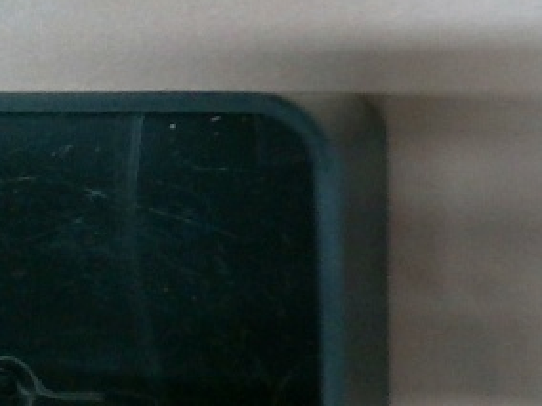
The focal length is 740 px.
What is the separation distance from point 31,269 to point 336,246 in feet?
0.52

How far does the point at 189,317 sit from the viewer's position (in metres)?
0.27

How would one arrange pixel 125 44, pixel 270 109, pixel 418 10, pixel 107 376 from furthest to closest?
pixel 107 376 → pixel 125 44 → pixel 418 10 → pixel 270 109

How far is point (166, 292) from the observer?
0.883 feet

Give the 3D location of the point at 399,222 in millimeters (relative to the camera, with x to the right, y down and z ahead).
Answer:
(42, 6, 237)

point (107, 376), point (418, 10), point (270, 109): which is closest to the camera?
point (270, 109)

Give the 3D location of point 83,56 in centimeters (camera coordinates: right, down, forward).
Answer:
(-6.2, -4.9, 26.0)

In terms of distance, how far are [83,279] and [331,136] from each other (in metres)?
0.15

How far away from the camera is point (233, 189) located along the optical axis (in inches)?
9.90

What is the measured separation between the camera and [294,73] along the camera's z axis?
23.6cm

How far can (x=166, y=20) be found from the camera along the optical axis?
24.7 centimetres

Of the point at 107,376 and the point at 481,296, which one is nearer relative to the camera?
the point at 481,296

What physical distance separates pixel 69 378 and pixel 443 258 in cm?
15.3

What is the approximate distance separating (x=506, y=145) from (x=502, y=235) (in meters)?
0.03

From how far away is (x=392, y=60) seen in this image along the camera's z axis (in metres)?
0.23

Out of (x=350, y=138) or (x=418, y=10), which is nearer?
(x=350, y=138)

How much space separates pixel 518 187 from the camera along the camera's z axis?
220 millimetres

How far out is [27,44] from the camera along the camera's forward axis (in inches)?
10.47

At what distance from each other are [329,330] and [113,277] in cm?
12.6

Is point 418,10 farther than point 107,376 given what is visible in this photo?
No

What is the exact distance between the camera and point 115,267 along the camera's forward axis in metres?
0.27

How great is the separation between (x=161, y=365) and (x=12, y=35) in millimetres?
127

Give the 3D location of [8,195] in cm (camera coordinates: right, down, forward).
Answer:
(-9.4, -0.3, 28.2)
